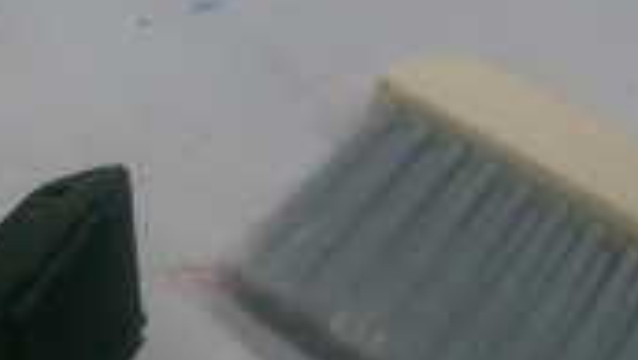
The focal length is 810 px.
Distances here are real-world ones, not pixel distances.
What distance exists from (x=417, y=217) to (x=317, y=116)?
51mm

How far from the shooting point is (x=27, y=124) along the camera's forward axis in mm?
196

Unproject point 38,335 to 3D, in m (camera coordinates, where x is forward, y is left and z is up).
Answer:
(0.072, 0.025, -0.014)

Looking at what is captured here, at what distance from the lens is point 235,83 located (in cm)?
22.4

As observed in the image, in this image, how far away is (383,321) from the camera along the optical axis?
0.164 meters

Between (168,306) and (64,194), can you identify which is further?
(168,306)

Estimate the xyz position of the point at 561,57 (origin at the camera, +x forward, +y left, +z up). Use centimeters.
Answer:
(27.3, -8.3, 4.2)

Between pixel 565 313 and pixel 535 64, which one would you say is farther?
pixel 535 64

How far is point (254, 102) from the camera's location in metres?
0.220

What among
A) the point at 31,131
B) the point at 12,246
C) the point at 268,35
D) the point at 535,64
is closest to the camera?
the point at 12,246

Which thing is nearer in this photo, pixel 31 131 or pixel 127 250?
pixel 127 250

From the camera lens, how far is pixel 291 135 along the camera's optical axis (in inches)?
8.43

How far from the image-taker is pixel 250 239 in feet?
0.575

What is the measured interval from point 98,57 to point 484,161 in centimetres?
10.6

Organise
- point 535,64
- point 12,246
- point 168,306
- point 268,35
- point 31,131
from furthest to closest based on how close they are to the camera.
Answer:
point 535,64
point 268,35
point 31,131
point 168,306
point 12,246

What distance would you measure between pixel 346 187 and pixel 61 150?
6.8cm

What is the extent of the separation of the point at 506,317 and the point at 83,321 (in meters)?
0.108

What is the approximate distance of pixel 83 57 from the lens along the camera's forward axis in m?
0.218

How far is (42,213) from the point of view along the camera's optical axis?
86mm

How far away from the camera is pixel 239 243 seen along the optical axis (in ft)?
0.604

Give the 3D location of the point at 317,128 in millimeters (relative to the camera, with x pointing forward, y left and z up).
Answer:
(218, 0, 14)

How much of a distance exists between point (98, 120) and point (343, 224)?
0.227 ft

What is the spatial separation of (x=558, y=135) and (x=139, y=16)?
0.405 ft
